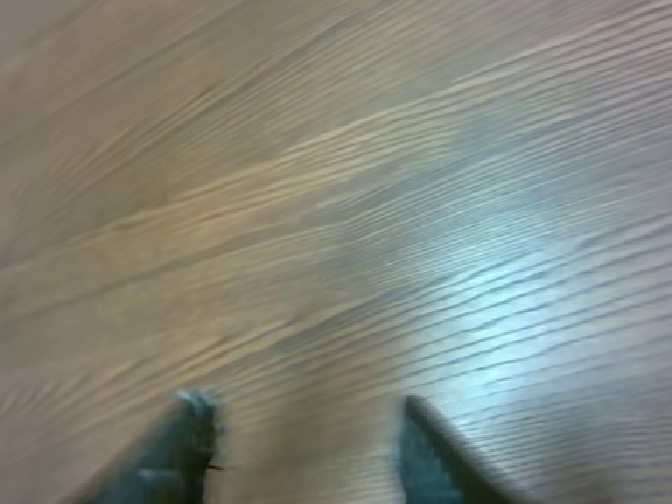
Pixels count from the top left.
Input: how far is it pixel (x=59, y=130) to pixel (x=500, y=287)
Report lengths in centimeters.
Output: It comes to 59.3 cm.
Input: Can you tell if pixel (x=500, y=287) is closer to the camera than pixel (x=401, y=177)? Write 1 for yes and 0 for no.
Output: 1
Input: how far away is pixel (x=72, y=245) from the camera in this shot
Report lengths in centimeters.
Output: Roughly 53.1 cm.
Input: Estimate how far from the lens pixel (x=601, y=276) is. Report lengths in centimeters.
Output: It's 32.0 cm away.
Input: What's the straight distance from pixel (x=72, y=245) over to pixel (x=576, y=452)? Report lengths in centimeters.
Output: Straight line: 54.5 cm.
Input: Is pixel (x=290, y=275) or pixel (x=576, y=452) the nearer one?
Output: Pixel (x=576, y=452) is nearer the lens.
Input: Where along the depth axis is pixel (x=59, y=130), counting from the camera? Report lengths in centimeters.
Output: 59.7 cm from the camera.
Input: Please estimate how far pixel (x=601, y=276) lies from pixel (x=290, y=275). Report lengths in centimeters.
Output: It comes to 24.1 cm.
